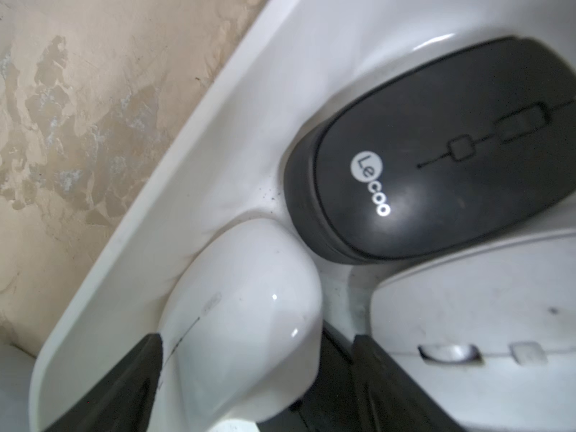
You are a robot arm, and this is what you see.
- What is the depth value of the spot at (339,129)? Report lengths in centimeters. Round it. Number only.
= 8
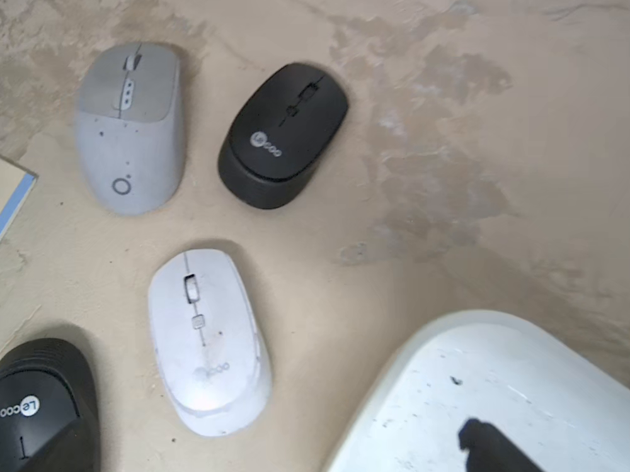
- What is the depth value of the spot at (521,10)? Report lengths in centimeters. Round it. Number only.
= 32
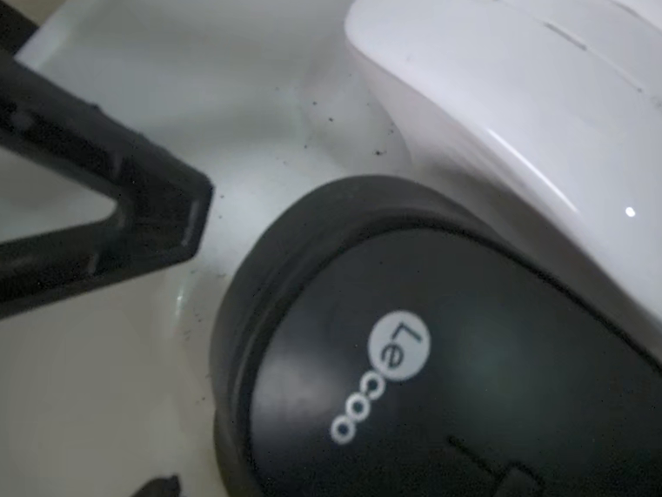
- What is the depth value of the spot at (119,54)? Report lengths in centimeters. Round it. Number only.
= 12
